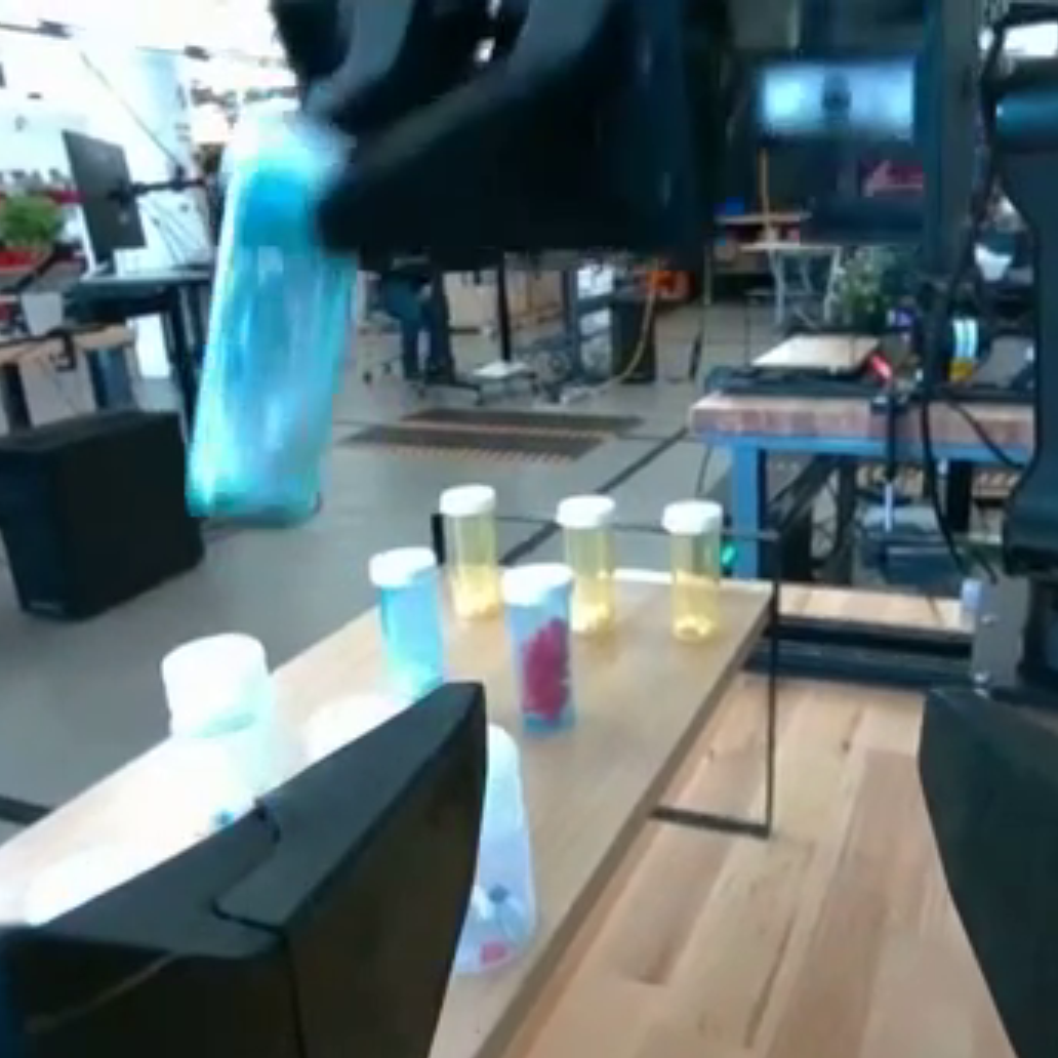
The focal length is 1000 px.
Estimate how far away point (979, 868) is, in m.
0.093
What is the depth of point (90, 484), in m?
3.043
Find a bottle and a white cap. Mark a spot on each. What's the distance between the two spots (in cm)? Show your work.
Bottle: at (582, 509), depth: about 47.5 cm
White cap: at (693, 518), depth: about 45.5 cm
Difference in the image plane: about 5.2 cm
Depth difference = 47.5 - 45.5 = 2.0 cm
Distance = sqrt(difference in the image plane^2 + depth difference^2) = sqrt(5.2^2 + 2.0^2) = 5.6 cm
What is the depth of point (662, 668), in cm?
44.1
